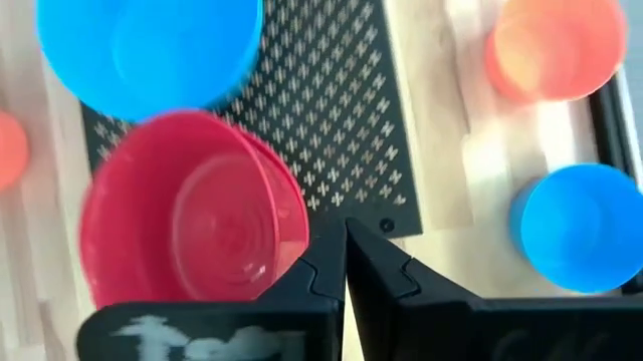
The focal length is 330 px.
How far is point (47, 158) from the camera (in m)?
0.362
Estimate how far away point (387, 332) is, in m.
0.068
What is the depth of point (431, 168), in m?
0.350
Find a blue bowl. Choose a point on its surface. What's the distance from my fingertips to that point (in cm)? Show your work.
Where the fingertips would meet: at (352, 235), depth ≈ 10.9 cm
Blue bowl: at (577, 210), depth ≈ 33.4 cm
Forward = object depth - fingertip depth = 33.4 - 10.9 = 22.5 cm
Right of the fingertips ≈ 25.4 cm
Down from the fingertips ≈ 1.3 cm
Distance = √(forward² + right² + down²) = √(22.5² + 25.4² + 1.3²) = 34.0 cm
